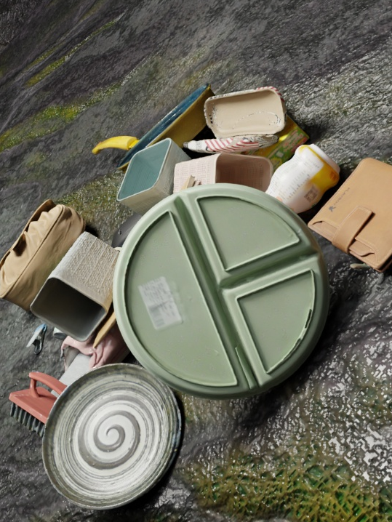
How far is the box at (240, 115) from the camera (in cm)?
90.3
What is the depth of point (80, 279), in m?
0.875
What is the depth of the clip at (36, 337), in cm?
114.4
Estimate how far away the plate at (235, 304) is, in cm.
69.7
